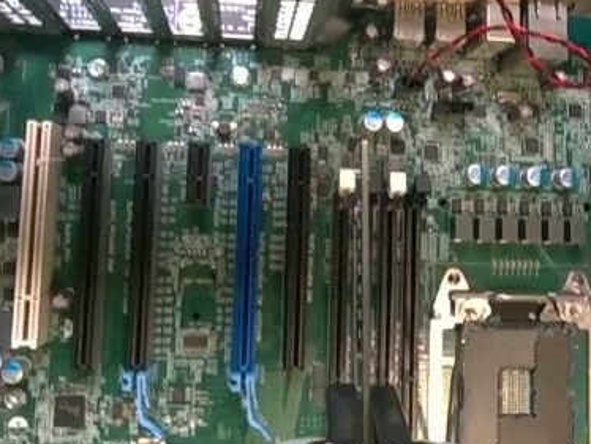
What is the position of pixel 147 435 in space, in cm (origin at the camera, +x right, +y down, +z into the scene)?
(-5.9, 8.4, 25.6)

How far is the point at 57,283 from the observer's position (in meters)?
0.25

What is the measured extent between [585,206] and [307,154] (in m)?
0.13

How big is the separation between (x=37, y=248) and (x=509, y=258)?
19.3cm

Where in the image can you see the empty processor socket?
[501, 370]

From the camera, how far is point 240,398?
258 mm

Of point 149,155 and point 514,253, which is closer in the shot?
point 149,155

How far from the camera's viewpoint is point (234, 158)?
260 millimetres

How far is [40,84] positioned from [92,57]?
0.02 metres

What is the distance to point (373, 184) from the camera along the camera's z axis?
252mm

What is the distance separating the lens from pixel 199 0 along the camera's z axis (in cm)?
21.0

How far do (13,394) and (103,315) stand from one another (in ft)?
0.15

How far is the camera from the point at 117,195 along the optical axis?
25.5 cm

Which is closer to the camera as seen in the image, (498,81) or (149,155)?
(149,155)

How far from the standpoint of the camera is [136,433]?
255mm

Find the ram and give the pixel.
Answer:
(365, 304)

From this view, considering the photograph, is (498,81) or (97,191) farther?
(498,81)

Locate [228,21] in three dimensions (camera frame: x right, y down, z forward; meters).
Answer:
(-0.026, -0.077, 0.232)

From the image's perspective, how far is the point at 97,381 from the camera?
25.4 cm
